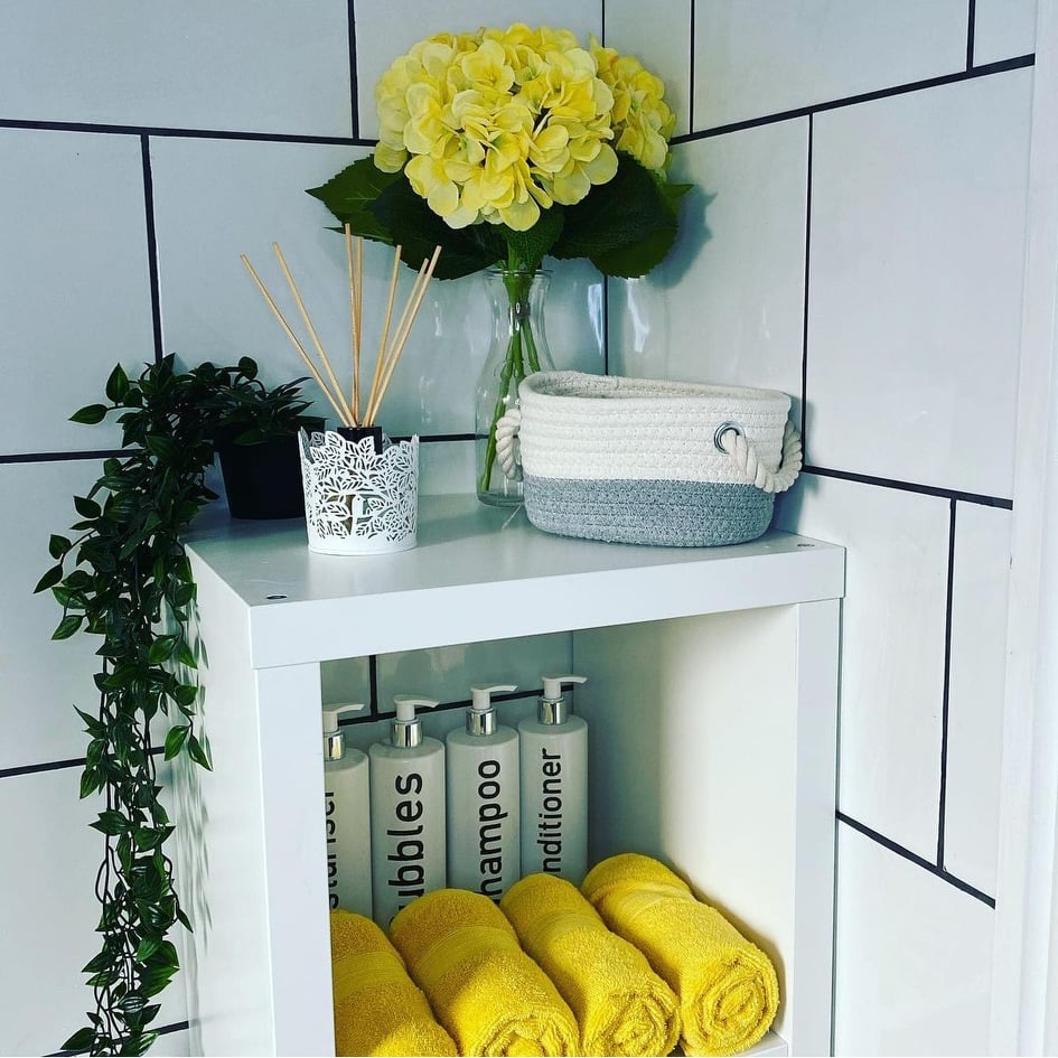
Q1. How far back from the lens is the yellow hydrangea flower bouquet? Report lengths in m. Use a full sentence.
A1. The estimated depth of the yellow hydrangea flower bouquet from the camera is 1.38 m.

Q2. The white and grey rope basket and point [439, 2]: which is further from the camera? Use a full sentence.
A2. Of the white and grey rope basket and point [439, 2], the more distant from the viewpoint is point [439, 2].

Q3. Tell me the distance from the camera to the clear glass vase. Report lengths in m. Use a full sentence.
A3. From the lens, the clear glass vase is about 1.52 m away.

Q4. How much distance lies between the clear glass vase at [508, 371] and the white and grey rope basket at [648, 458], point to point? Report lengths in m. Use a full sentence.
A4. The 3D distance between the clear glass vase at [508, 371] and the white and grey rope basket at [648, 458] comes to 0.23 m.

